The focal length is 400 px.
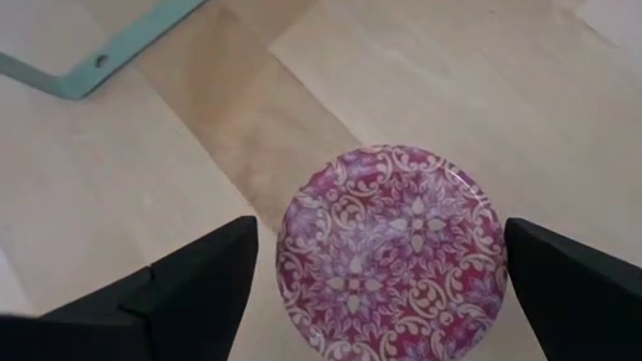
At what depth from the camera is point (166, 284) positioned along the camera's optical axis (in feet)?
0.23

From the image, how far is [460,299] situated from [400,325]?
0.02 meters

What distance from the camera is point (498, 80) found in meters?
0.15

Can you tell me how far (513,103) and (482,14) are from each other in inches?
1.55

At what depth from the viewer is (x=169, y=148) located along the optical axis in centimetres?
17.2

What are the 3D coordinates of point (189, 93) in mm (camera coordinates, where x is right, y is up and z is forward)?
(-56, 37, 175)

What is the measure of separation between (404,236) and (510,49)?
0.10 meters

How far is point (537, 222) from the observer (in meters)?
0.13

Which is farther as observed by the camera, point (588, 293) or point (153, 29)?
point (153, 29)

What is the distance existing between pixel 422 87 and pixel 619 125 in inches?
2.78

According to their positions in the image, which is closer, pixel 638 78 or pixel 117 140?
pixel 638 78

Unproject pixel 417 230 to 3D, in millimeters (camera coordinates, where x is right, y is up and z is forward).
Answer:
(24, -12, 100)

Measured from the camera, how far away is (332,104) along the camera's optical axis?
15.9 cm

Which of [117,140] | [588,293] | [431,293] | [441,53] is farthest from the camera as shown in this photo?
[117,140]

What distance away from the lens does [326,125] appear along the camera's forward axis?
0.16m

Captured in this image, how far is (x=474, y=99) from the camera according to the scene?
147 millimetres

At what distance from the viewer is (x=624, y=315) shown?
0.06 metres

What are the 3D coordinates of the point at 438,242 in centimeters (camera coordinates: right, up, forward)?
(2.9, -1.5, 9.9)

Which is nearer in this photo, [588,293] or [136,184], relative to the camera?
[588,293]

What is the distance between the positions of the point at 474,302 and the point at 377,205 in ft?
0.11

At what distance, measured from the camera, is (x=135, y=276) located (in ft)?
0.25

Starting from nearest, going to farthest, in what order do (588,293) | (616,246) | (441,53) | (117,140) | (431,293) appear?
(588,293) < (431,293) < (616,246) < (441,53) < (117,140)

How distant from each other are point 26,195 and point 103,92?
0.06 m
